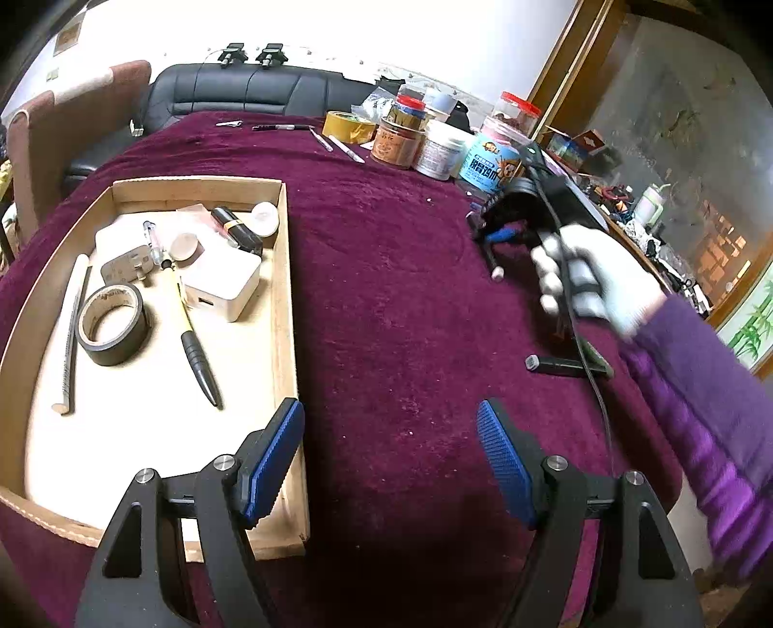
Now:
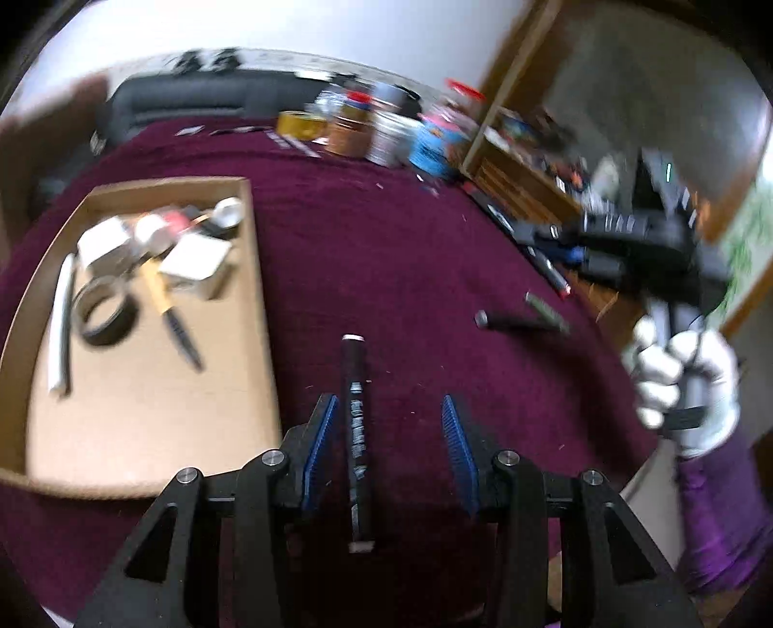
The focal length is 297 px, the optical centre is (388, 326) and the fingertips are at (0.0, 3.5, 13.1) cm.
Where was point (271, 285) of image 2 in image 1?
[307, 308]
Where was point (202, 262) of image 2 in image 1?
[228, 276]
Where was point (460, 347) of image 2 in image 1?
[509, 392]
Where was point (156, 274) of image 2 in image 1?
[177, 284]
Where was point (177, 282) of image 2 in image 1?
[199, 297]
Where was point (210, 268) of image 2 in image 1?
[238, 284]
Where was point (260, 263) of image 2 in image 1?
[292, 281]
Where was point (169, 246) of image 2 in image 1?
[195, 252]
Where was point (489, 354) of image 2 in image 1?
[537, 401]
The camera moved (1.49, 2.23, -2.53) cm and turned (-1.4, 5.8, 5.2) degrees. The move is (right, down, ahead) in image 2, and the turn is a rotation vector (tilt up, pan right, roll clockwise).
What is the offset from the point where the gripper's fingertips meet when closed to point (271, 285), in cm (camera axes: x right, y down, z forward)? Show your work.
In image 1: (307, 308)
Lens distortion: too large to triangulate
Estimated depth ≈ 23.0 cm
Right of the camera ≈ -9.6 cm
Down from the camera ≈ -3.4 cm
From the fingertips = (right, down, depth) - fingertips = (-9.6, -3.4, 23.0) - (0.0, 3.5, 13.1) = (-9.6, -6.9, 9.9) cm
Is that point where the fingertips would close? no
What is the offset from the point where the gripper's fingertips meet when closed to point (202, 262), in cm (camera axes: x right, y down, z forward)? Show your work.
In image 1: (228, 276)
Lens distortion: too large to triangulate
Estimated depth ≈ 18.6 cm
Right of the camera ≈ -13.9 cm
Down from the camera ≈ -4.8 cm
From the fingertips = (right, down, depth) - fingertips = (-13.9, -4.8, 18.6) - (0.0, 3.5, 13.1) = (-13.9, -8.3, 5.5) cm
Is that point where the fingertips would close? no
